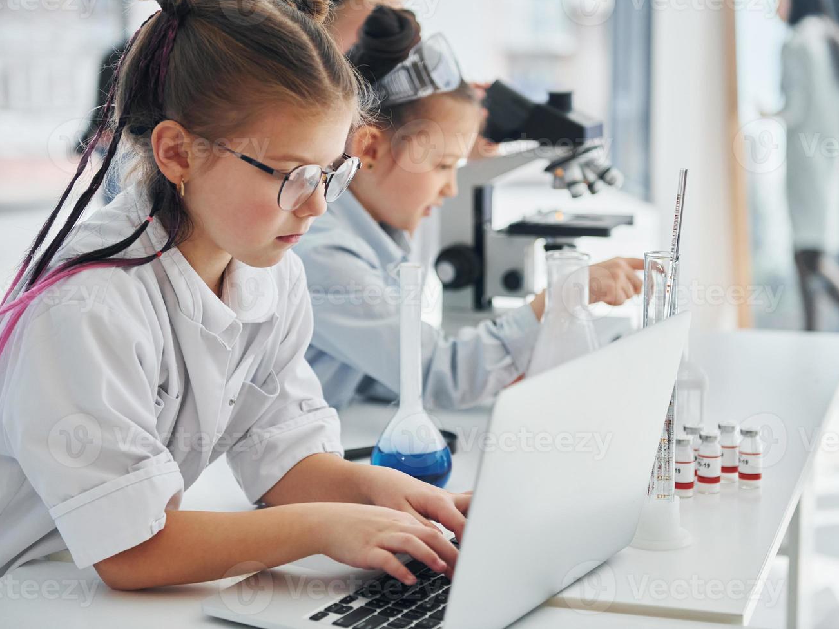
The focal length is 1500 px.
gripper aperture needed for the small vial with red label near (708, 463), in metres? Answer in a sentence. The true width of the small vial with red label near (708, 463) is 0.02 m.
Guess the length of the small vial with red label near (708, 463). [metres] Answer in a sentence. The estimate for the length of the small vial with red label near (708, 463) is 0.05 m.
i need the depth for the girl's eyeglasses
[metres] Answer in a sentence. The camera sees the girl's eyeglasses at a depth of 1.17 m.
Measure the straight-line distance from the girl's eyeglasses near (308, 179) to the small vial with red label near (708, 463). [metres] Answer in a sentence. The Euclidean distance from the girl's eyeglasses near (308, 179) to the small vial with red label near (708, 463) measures 0.42 m.
